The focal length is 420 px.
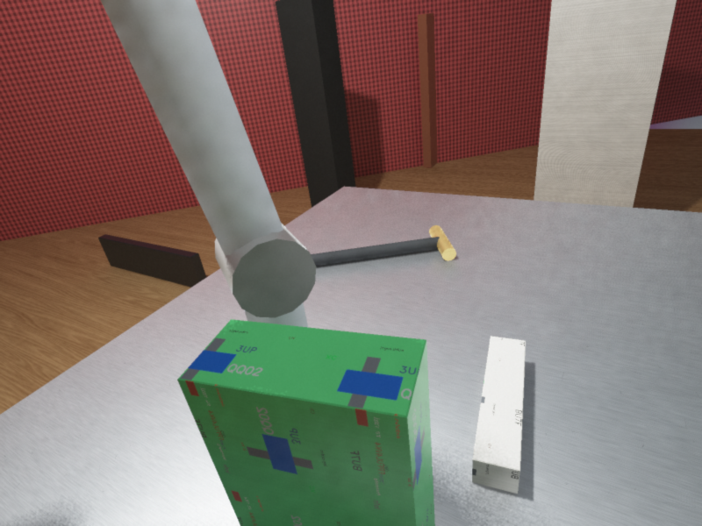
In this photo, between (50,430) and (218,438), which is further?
(50,430)

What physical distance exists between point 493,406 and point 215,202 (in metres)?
0.358

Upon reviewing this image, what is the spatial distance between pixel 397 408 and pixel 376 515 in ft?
0.343

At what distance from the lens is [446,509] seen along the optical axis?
0.405 metres

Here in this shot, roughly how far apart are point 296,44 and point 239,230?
81.14 inches

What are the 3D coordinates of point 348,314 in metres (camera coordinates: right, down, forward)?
(-0.004, 0.085, 0.703)

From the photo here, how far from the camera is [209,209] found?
40.8 cm

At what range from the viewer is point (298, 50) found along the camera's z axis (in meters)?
2.171

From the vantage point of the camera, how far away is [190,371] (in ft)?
0.930

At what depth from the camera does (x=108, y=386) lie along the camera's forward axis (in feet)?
2.032

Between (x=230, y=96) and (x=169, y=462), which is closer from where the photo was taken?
(x=230, y=96)

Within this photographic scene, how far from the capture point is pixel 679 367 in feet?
1.709

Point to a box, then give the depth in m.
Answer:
(500,417), 0.446 m

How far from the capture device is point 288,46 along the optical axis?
7.181ft

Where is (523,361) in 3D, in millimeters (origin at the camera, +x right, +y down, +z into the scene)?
(208, 119, 512)

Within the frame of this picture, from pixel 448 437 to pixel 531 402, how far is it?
111mm

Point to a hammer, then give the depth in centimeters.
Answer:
[390, 249], 84.6 centimeters

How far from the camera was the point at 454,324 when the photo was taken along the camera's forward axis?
2.118 feet

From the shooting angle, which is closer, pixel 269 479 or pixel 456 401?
pixel 269 479
